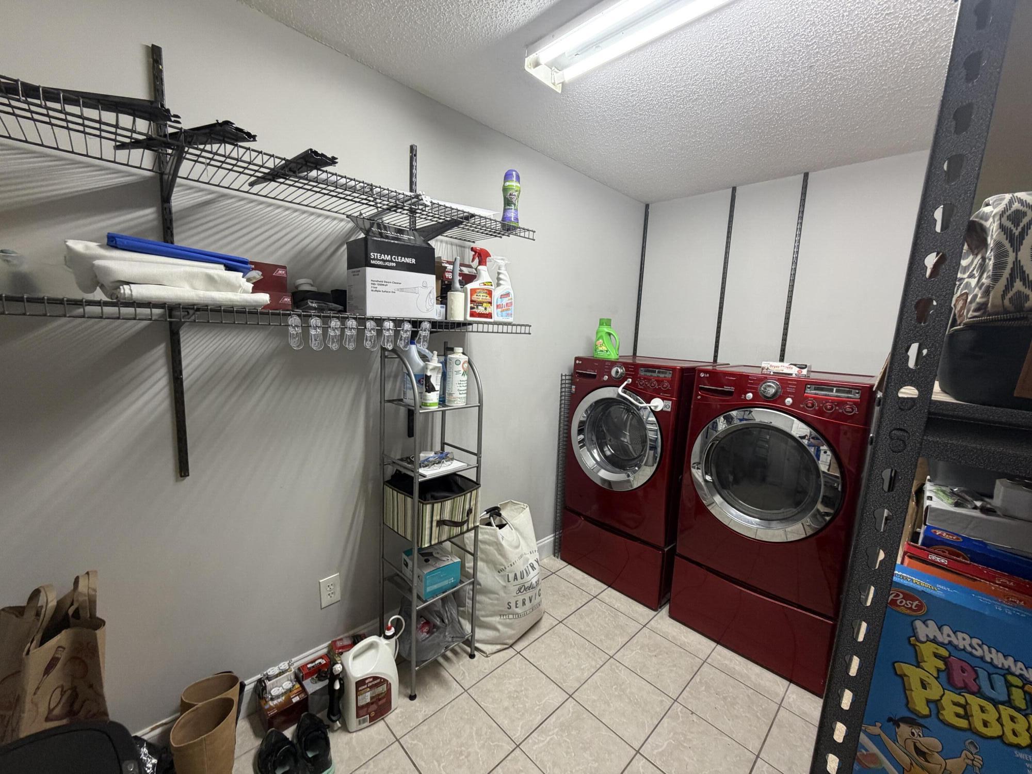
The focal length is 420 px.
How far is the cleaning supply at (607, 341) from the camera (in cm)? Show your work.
Edges: (607, 318), (605, 359)
Actual size parallel to the image plane ≈ 25.5 cm
Size in the image = √((607 - 605)² + (359 - 318)²) = 41 px
Distance from the camera = focal length × actual size / size in the image = 420 × 25.5 / 41 = 261.2 cm
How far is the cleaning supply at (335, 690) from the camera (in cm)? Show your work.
Edges: (336, 659), (334, 729)
Actual size parallel to the image plane ≈ 25.9 cm
Size in the image = √((336 - 334)² + (729 - 659)²) = 70 px
Distance from the camera = focal length × actual size / size in the image = 420 × 25.9 / 70 = 155.4 cm
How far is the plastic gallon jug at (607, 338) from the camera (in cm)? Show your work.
Edges: (608, 318), (605, 358)
Actual size parallel to the image plane ≈ 25.4 cm
Size in the image = √((608 - 605)² + (358 - 318)²) = 40 px
Distance from the camera = focal length × actual size / size in the image = 420 × 25.4 / 40 = 266.7 cm
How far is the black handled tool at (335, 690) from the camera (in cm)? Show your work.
Edges: (336, 659), (333, 729)
Actual size parallel to the image plane ≈ 25.8 cm
Size in the image = √((336 - 333)² + (729 - 659)²) = 70 px
Distance from the camera = focal length × actual size / size in the image = 420 × 25.8 / 70 = 154.8 cm
